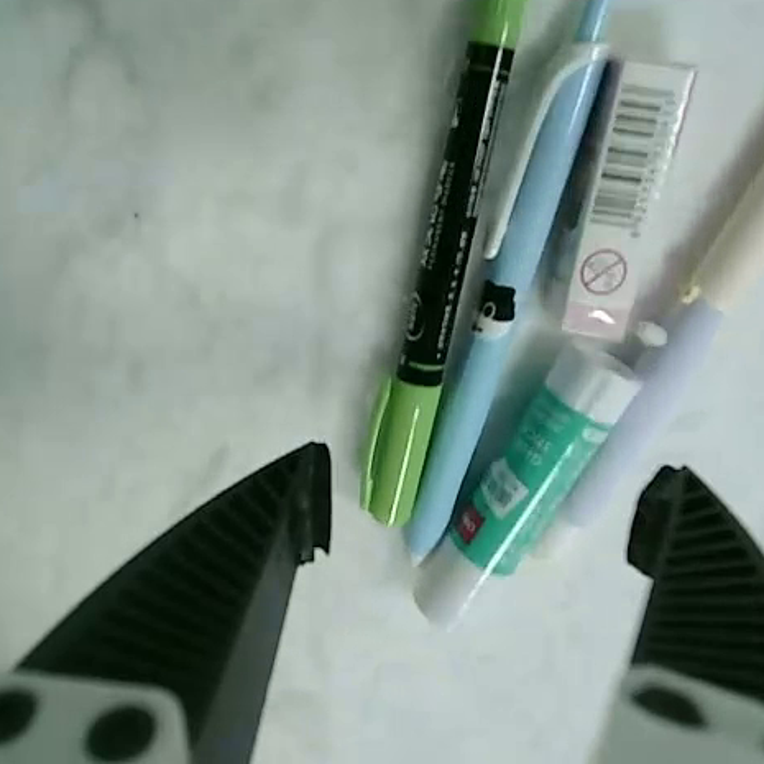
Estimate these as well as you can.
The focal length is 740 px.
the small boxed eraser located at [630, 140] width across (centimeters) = 2.0
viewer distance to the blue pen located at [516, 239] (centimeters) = 17.5
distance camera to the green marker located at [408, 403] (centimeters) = 18.5
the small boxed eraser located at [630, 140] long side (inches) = 2.5
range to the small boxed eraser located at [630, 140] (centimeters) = 17.0
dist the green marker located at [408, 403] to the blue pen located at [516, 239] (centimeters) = 4.8
